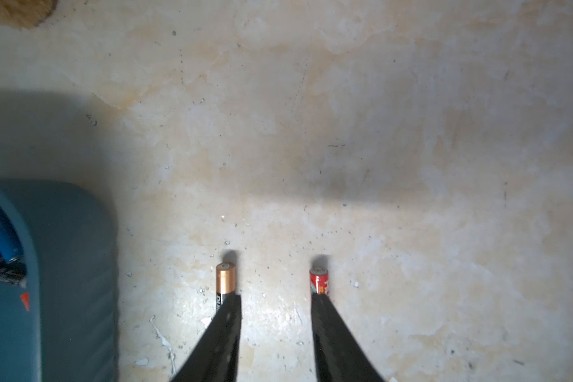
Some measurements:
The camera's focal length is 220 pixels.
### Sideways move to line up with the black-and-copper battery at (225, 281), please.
3.3cm to the left

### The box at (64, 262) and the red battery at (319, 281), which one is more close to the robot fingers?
the red battery

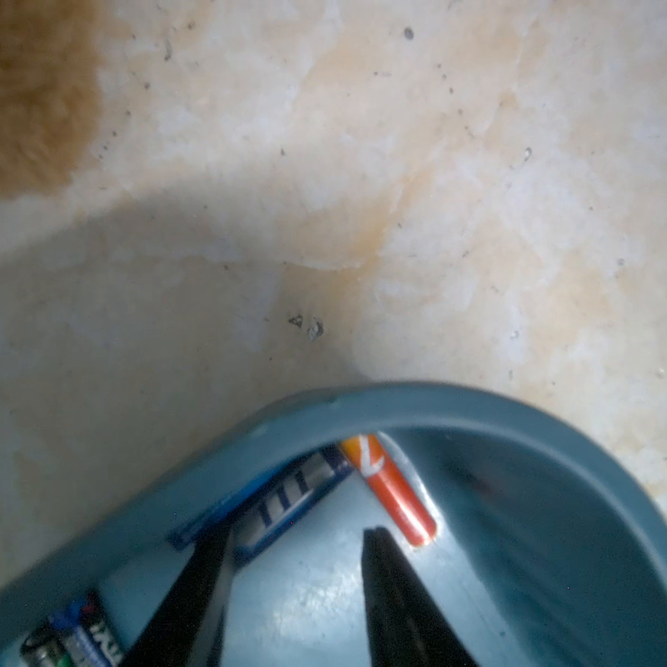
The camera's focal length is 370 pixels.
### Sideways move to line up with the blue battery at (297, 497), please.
0.3cm to the left

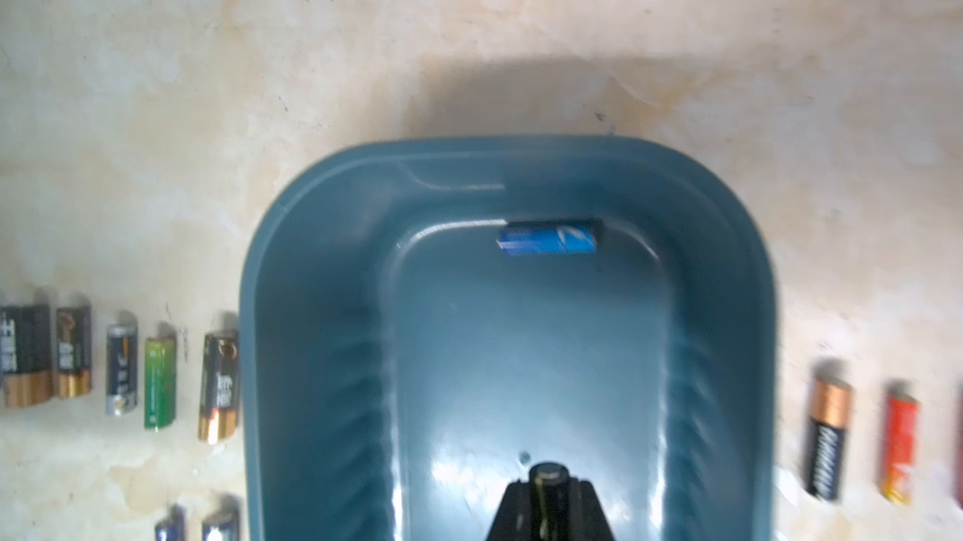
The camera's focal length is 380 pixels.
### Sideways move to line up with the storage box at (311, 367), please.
8.9cm to the left

